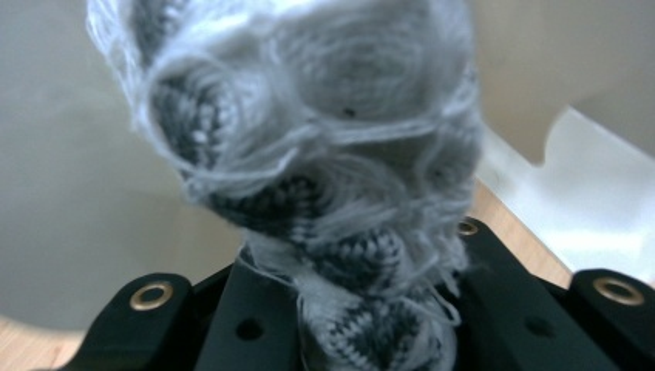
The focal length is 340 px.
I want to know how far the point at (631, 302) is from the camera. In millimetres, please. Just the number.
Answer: 61
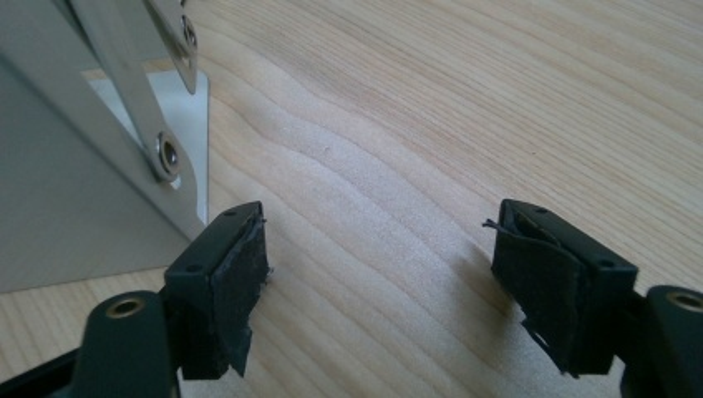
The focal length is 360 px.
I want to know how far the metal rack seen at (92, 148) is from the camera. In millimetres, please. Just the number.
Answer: 63
